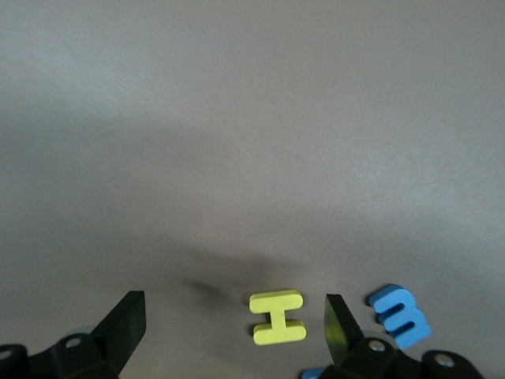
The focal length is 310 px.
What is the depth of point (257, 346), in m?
0.191
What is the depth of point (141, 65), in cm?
17.0
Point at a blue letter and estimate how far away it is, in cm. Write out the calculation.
Position in the image: (398, 316)
Edge pixels: (384, 287), (415, 343)
Size in pixels = sqrt((415 - 384)^2 + (343 - 287)^2) = 64 px
Actual size ≈ 3.8 cm
Depth = focal length * actual size / size in pixels = 310 * 3.8 / 64 = 18.4 cm
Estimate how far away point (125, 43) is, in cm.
16.8
